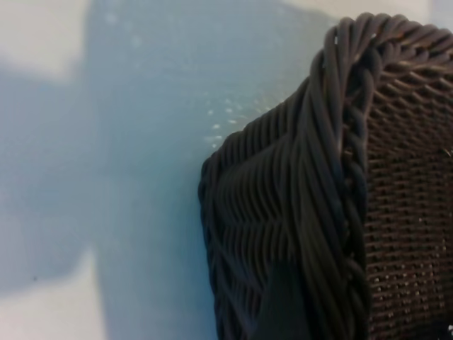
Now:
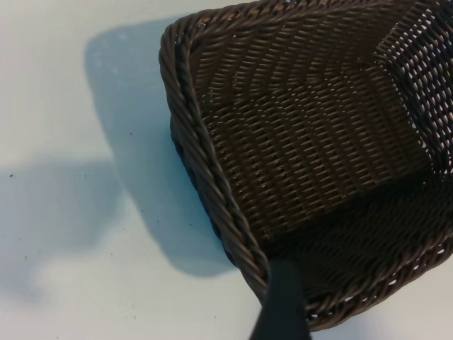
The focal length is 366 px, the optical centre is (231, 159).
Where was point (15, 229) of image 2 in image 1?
out of view
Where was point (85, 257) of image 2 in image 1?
out of view
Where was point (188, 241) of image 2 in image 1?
out of view
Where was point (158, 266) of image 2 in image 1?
out of view
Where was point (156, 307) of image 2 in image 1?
out of view
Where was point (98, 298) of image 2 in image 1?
out of view
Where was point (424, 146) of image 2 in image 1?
out of view
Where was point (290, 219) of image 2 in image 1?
out of view
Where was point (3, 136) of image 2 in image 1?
out of view
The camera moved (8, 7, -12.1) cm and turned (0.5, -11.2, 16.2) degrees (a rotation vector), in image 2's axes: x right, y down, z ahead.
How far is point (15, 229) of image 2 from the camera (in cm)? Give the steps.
In image 1: out of view, so can't triangulate
Estimated depth: about 28.5 cm
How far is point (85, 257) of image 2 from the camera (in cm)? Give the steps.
In image 1: out of view, so can't triangulate
Estimated depth: about 29.8 cm
